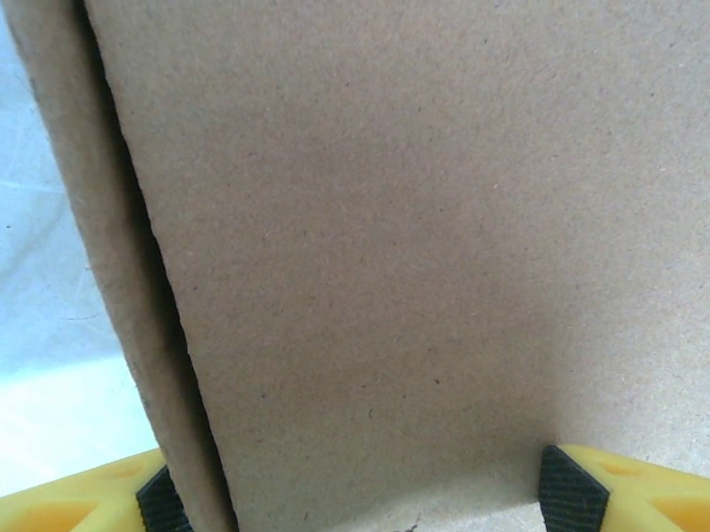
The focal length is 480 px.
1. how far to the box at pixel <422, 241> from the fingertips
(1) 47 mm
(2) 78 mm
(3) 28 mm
1
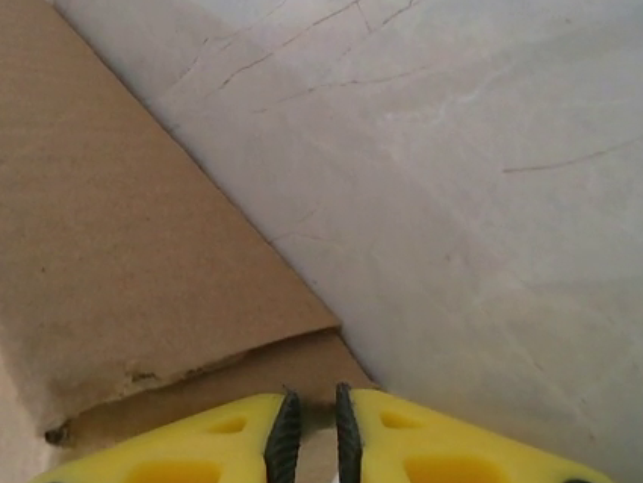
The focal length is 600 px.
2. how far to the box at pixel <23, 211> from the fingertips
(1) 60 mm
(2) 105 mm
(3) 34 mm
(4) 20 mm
1
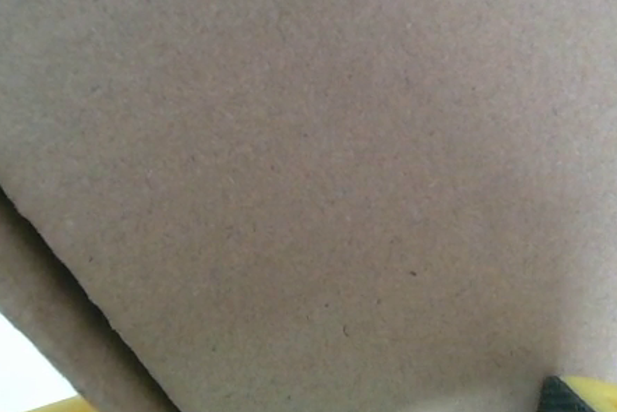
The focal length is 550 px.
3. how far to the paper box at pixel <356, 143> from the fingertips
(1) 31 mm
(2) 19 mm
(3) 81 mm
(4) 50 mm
4
